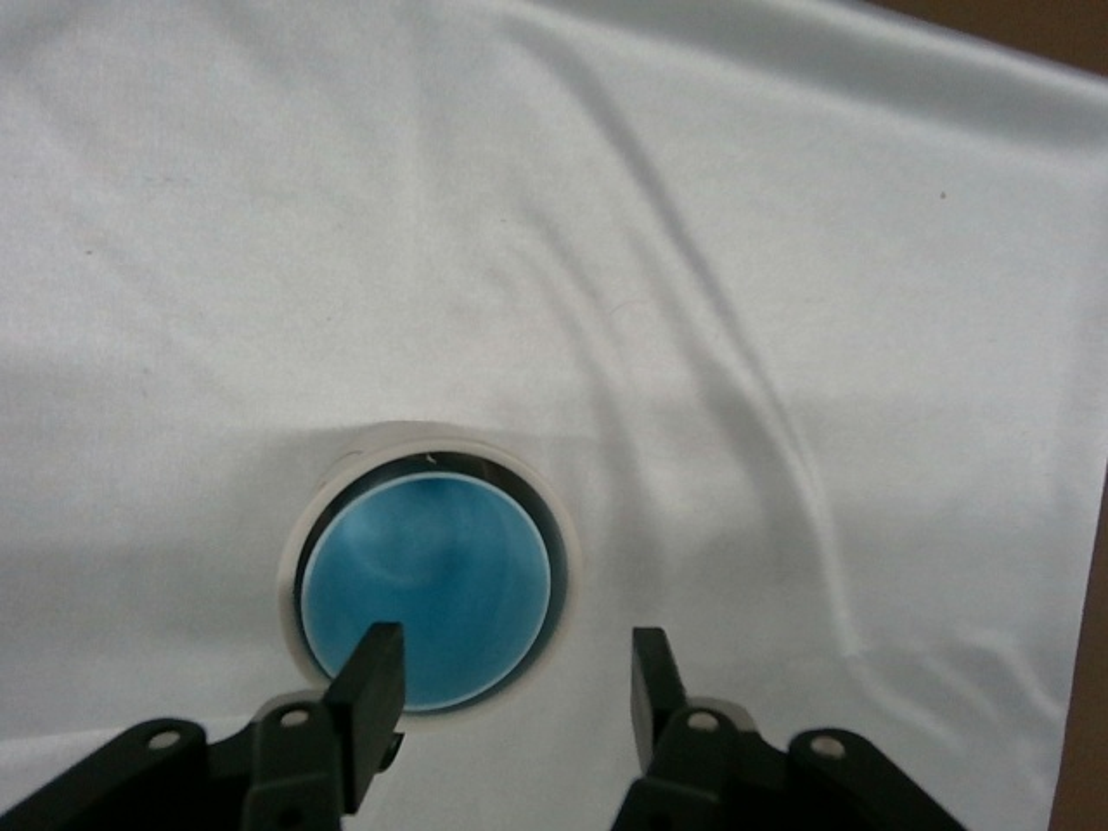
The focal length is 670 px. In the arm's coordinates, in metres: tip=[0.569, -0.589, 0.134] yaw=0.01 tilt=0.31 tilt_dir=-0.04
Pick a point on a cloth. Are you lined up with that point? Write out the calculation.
Cloth: at (752, 264)
Spot straight below the gripper: (444, 545)
Gap right in the picture ~ 0.155 m
Gap up in the picture ~ 0.120 m
Picture right, in the arm's axes = (cos(yaw), sin(yaw)) = (cos(0.01), sin(0.01)) = (1.000, 0.010)
Picture up, in the arm's axes = (-sin(yaw), cos(yaw)) = (-0.010, 1.000)
Move = gap right * picture right + gap up * picture up = 0.155 * (1.000, 0.010) + 0.120 * (-0.010, 1.000) = (0.154, 0.122) m
New position = tip + move = (0.569, -0.589) + (0.154, 0.122) = (0.723, -0.467) m
Length of the move = sqrt(0.154**2 + 0.122**2) = 0.196 m
Lined up (within 0.02 m)? 0.196 >= 0.02, so no
